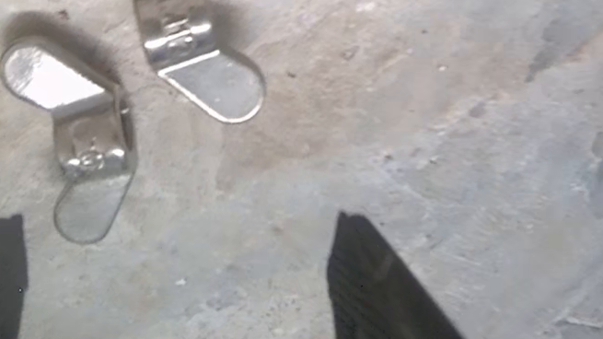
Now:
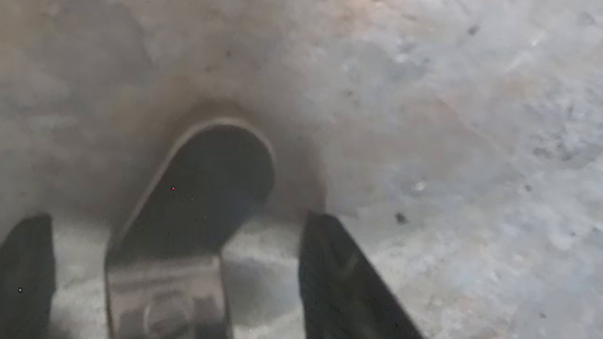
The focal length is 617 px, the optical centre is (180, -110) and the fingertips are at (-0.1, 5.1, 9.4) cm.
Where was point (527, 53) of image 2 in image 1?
out of view
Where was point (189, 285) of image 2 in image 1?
out of view
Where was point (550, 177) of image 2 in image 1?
out of view
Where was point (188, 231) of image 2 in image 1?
out of view
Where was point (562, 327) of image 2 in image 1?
[440, 41]
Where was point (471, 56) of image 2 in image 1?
out of view
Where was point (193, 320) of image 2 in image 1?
[189, 15]
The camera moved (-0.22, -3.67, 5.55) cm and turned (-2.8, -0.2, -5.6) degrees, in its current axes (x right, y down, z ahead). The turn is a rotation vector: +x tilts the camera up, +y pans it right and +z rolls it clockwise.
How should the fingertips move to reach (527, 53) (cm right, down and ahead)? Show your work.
In image 1: out of view, so can't triangulate
Estimated depth ≈ 8.5 cm
Right of the camera = (x - centre x) × depth / focal length = (527 - 180) × 8.5 / 617 = 4.8 cm
Down from the camera = (y - centre y) × depth / focal length = (53 - (-110)) × 8.5 / 617 = 2.2 cm
Offset = (right, down, depth) - fingertips = (4.8, 2.2, 8.5) - (-0.1, 5.1, 9.4) = (4.9, -2.9, -0.9) cm
If I closed now, would that point be between the fingertips? no
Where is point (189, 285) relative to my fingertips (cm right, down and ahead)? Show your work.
In image 1: out of view, so can't triangulate
Estimated depth ≈ 8.6 cm
Right of the camera ≈ 0.1 cm
Down from the camera ≈ 5.1 cm
Offset = (right, down, depth) - fingertips = (0.1, 5.1, 8.6) - (-0.1, 5.1, 9.4) = (0.2, 0.0, -0.8) cm
If I closed now, would that point be between the fingertips? yes
